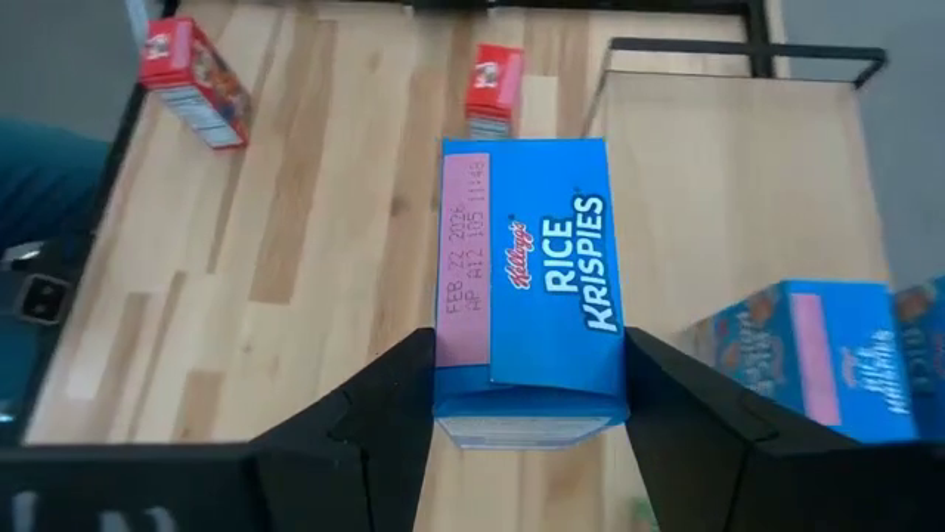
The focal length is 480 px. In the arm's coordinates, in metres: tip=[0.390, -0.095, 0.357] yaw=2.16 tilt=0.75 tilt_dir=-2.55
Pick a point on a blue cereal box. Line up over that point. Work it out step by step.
Blue cereal box: at (529, 393)
Spot straight below the gripper: (524, 350)
Error right in the image ~ 0.000 m
Error up in the image ~ -0.011 m
Image right, in the arm's axes = (cos(yaw), sin(yaw)) = (cos(2.16), sin(2.16)) = (-0.556, 0.831)
Image up, in the arm's axes = (-sin(yaw), cos(yaw)) = (-0.831, -0.556)
Move = error right * image right + error up * image up = 0.000 * (-0.556, 0.831) + (-0.011) * (-0.831, -0.556) = (0.009, 0.006) m
Goal = tip + move = (0.390, -0.095) + (0.009, 0.006) = (0.399, -0.089) m
Length of the move = sqrt(0.009**2 + 0.006**2) = 0.011 m
Lined up already (within 0.02 m)? 0.011 < 0.02, so yes
